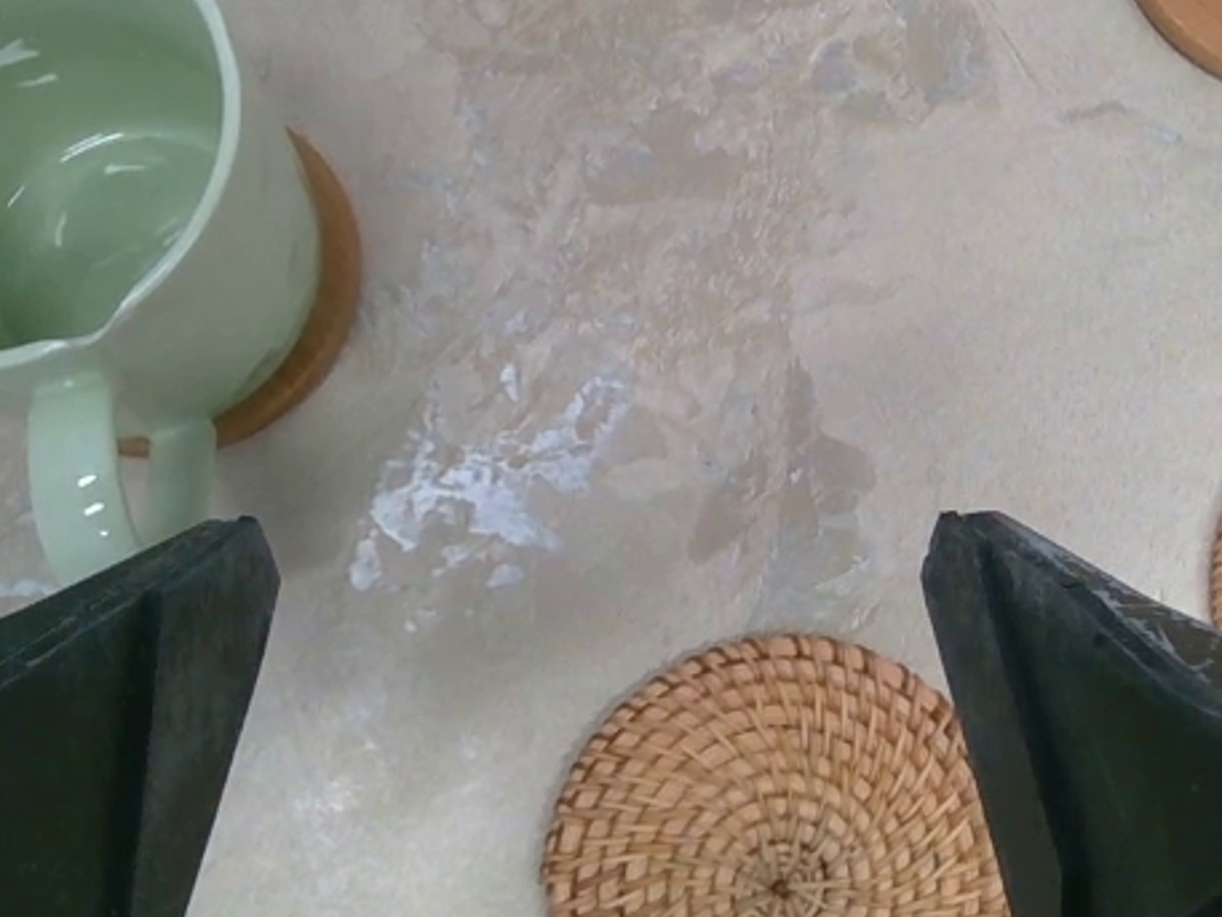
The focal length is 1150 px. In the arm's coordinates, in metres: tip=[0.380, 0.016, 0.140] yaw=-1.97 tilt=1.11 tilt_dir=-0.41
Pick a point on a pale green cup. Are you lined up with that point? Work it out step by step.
Pale green cup: pixel (6, 207)
Spot straight below the gripper: (611, 603)
Error right in the image ≈ -0.139 m
Error up in the image ≈ 0.086 m
Image right, in the arm's axes = (cos(yaw), sin(yaw)) = (cos(-1.97), sin(-1.97)) = (-0.389, -0.921)
Image up, in the arm's axes = (-sin(yaw), cos(yaw)) = (0.921, -0.389)
Move = error right * image right + error up * image up = -0.139 * (-0.389, -0.921) + 0.086 * (0.921, -0.389) = (0.133, 0.095) m
New position = tip + move = (0.380, 0.016) + (0.133, 0.095) = (0.513, 0.111) m
Length of the move = sqrt(0.133^2 + 0.095^2) = 0.163 m
Lined up (within 0.02 m)? 0.163 >= 0.02, so no
